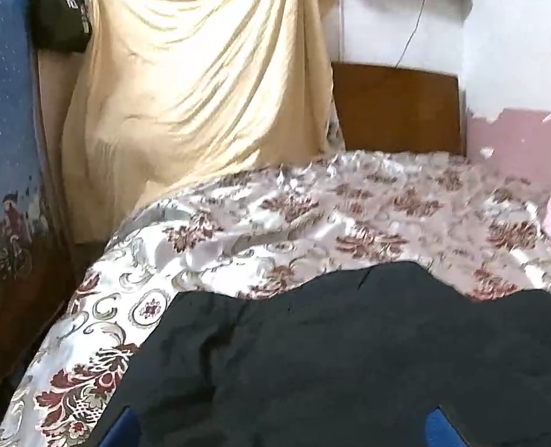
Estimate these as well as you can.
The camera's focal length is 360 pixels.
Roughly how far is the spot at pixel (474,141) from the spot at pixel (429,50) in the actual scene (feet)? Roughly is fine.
2

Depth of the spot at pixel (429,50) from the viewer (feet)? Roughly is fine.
6

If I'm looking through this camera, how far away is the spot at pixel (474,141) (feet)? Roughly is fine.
6

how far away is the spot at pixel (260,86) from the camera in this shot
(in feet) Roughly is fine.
5

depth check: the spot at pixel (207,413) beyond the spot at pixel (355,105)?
no

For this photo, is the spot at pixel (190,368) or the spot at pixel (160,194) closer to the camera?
spot at pixel (190,368)

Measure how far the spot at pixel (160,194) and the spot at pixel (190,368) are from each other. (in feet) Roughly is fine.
3

